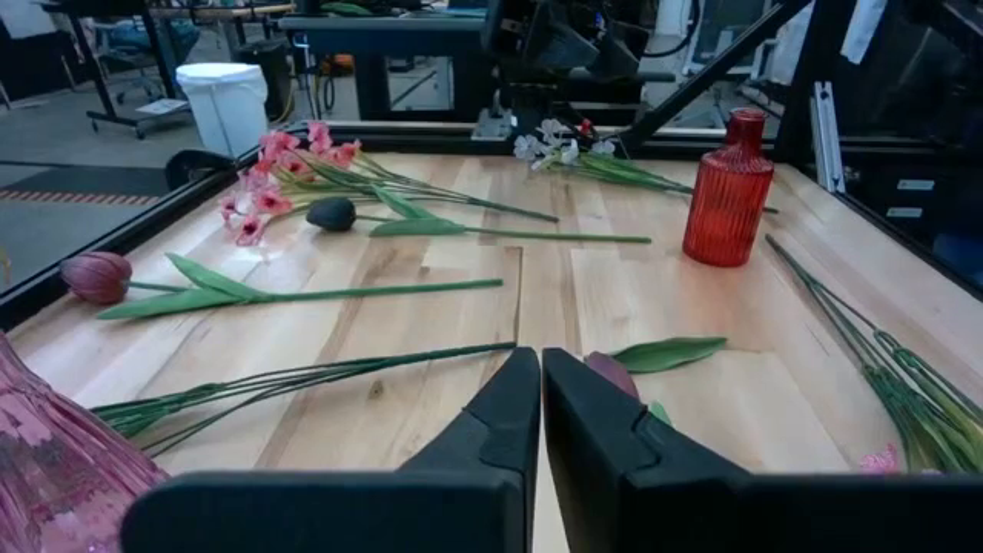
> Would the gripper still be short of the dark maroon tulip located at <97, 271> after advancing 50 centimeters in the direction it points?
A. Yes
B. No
B
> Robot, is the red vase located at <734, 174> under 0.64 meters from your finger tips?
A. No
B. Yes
B
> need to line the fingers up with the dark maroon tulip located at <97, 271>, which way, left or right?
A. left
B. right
A
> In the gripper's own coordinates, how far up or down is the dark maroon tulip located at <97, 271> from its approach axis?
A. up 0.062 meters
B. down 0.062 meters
B
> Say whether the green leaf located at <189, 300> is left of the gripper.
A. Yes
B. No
A
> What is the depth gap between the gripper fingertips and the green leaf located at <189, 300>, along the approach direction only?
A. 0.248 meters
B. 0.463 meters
A
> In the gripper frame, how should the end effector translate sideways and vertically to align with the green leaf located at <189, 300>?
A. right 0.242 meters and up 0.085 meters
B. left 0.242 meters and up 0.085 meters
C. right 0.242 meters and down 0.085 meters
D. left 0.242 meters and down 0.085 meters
D
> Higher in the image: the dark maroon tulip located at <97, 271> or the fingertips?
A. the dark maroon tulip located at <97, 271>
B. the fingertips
A
